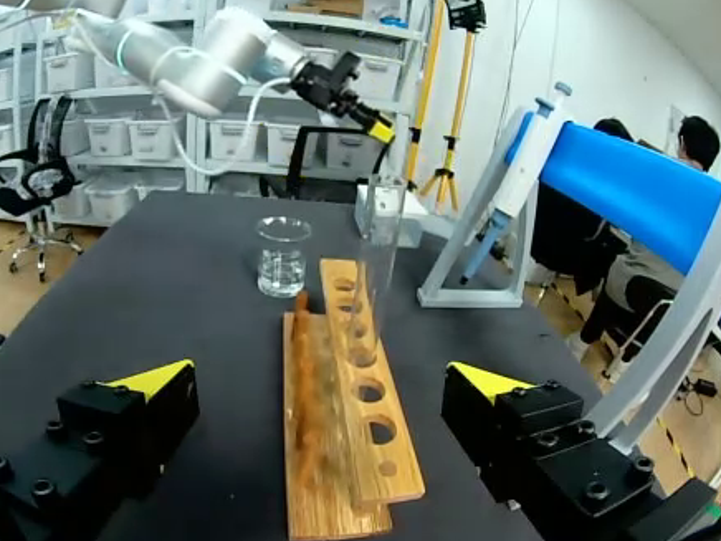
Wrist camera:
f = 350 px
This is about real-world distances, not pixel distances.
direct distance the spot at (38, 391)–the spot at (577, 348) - 2.0 metres
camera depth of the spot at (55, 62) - 1.1 metres
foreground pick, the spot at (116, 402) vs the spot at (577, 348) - The spot at (116, 402)
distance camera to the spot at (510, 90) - 2.2 metres
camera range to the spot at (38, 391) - 0.2 metres
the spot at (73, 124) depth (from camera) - 1.4 metres
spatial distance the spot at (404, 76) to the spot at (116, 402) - 2.1 metres
